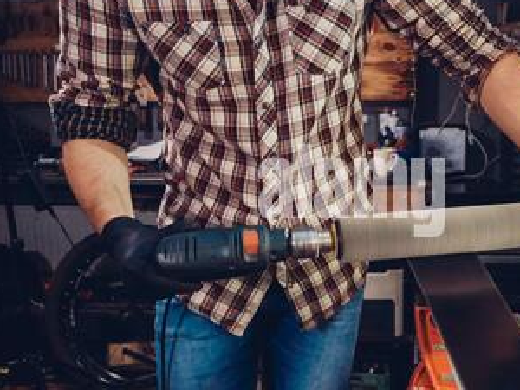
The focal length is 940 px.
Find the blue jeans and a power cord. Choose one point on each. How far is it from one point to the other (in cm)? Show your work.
Blue jeans: pixel (238, 357), depth ≈ 186.4 cm
Power cord: pixel (170, 356), depth ≈ 184.4 cm
Difference across the image ≈ 13.1 cm
Depth difference = 186.4 - 184.4 = 2.0 cm
Straight-line distance = √(difference across the image² + depth difference²) = √(13.1² + 2.0²) = 13.3 cm
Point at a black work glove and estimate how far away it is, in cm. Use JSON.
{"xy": [141, 255], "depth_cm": 156.0}
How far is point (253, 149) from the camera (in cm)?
175.4
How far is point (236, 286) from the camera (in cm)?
179.8
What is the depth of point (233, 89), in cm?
173.2
